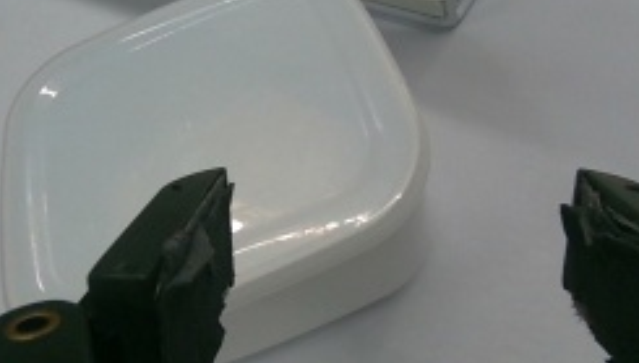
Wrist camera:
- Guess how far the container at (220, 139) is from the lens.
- About 167 mm.
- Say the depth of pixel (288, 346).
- Looks like 202 mm.
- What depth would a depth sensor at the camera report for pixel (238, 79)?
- The camera is 176 mm from pixel (238, 79).
